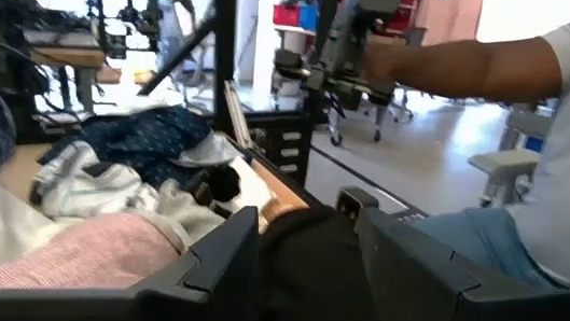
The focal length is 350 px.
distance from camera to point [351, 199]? 0.407 m
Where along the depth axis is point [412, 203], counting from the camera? 2.346 m
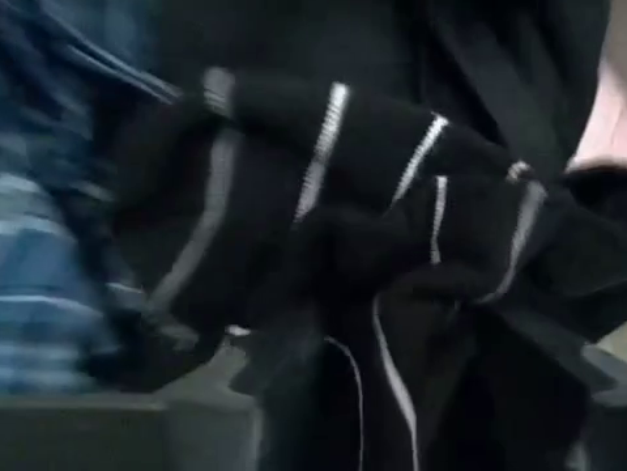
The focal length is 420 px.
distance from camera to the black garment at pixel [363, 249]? 0.095 m
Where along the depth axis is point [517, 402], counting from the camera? 0.079 m
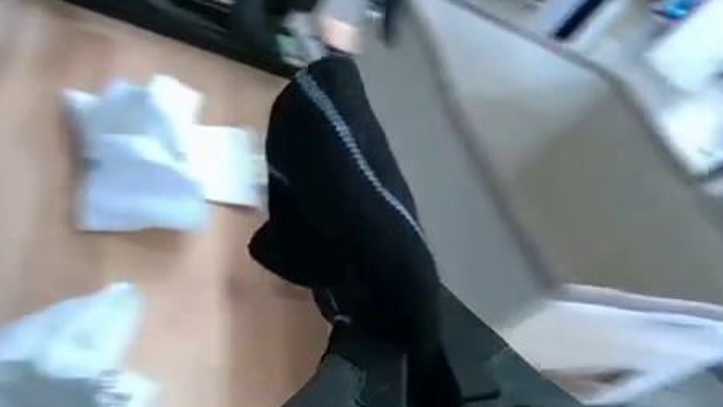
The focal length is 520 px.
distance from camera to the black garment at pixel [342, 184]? 0.096 m
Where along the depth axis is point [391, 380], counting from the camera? 0.069 m
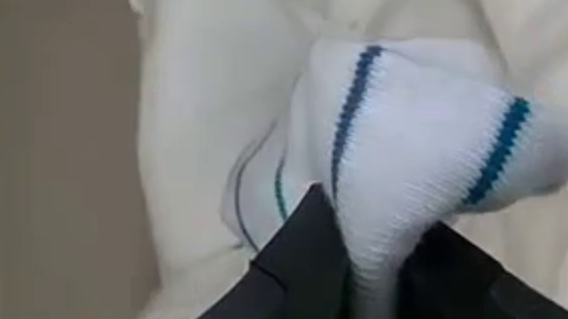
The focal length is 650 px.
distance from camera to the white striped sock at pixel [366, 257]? 0.081 m
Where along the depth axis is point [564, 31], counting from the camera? 0.198 m
